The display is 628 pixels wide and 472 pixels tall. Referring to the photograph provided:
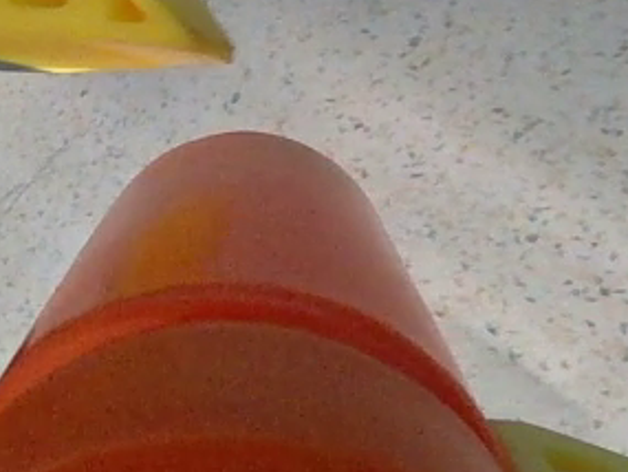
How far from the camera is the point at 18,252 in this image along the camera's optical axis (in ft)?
1.47

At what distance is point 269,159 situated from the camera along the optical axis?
132mm

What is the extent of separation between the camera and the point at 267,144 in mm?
146

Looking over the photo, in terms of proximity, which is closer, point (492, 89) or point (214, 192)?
point (214, 192)

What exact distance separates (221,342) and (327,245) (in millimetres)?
29

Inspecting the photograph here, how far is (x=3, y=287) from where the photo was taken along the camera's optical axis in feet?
1.49

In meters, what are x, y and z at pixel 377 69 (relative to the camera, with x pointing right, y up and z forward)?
(0.025, 0.066, 0.341)

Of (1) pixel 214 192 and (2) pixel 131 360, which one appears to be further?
(1) pixel 214 192

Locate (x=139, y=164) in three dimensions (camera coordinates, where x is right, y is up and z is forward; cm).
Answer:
(-8.3, 3.4, 40.4)

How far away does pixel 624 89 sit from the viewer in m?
0.29

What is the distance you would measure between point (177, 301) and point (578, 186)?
25.2cm

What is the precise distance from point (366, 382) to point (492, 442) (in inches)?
0.85

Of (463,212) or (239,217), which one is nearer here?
(239,217)

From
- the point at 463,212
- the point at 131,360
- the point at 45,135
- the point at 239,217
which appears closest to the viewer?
the point at 131,360

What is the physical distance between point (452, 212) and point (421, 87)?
0.05m

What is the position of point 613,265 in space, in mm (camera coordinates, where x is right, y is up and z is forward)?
(98, -9, 299)

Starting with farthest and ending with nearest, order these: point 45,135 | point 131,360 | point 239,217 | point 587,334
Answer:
point 45,135
point 587,334
point 239,217
point 131,360

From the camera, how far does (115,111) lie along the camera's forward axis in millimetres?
412

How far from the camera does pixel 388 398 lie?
0.07 m

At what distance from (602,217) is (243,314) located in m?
0.25

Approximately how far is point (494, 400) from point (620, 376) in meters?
0.04

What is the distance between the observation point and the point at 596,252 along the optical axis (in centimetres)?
30.1

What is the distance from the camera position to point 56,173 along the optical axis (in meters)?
0.43
